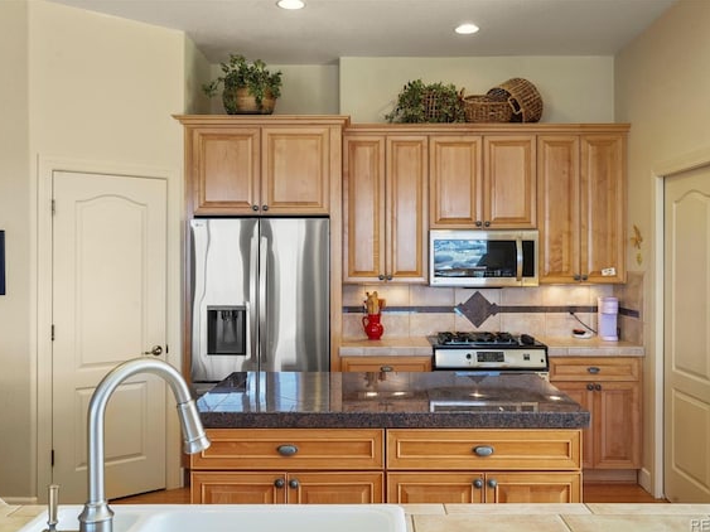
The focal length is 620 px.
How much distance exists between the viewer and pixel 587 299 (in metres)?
4.61

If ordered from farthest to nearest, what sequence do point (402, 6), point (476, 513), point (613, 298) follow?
point (613, 298) → point (402, 6) → point (476, 513)

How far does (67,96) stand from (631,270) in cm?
381

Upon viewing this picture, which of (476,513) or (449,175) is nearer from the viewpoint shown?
(476,513)

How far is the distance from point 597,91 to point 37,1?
3800 mm

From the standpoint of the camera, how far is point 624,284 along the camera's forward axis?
4.37 meters

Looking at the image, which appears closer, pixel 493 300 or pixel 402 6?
pixel 402 6

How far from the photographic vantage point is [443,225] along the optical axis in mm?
4332

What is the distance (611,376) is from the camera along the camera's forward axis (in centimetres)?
402

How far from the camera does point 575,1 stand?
3638 mm

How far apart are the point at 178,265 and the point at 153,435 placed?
3.63ft

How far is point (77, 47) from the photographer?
3778mm

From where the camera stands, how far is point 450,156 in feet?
14.2

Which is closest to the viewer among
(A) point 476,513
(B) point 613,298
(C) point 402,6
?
(A) point 476,513

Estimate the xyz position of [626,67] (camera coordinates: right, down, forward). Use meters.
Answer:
(1.93, -1.42, 4.36)

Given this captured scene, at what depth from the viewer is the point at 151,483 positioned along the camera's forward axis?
3997 millimetres

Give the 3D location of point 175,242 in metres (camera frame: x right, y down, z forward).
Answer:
(-1.17, -0.15, 4.06)

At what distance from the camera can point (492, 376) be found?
278 centimetres

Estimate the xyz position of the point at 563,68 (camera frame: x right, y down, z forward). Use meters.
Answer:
(1.57, -1.49, 4.62)

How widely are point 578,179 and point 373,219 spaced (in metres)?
1.47

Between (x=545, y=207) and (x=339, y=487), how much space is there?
9.09 feet

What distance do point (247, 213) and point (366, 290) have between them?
110 centimetres
